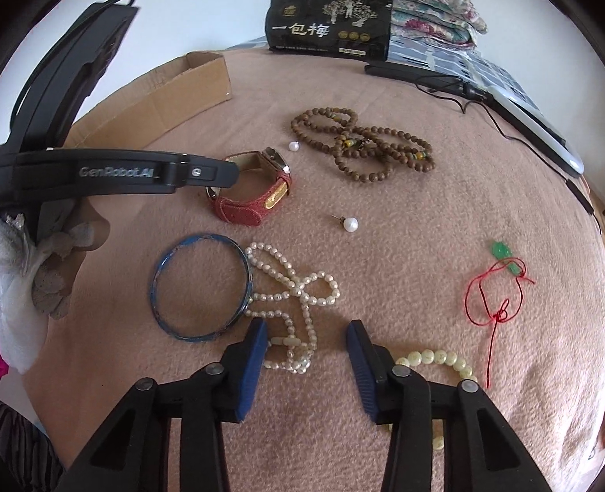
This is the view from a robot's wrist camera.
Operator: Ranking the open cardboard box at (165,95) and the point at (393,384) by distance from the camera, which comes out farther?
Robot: The open cardboard box at (165,95) is farther.
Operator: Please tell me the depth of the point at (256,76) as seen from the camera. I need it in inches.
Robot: The depth is 12 in.
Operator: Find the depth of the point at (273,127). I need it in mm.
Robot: It's 213 mm away.
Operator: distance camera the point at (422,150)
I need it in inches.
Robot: Approximately 7 in.
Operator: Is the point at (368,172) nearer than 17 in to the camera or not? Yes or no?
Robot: yes
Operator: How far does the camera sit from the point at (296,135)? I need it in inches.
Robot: 8 in or so.
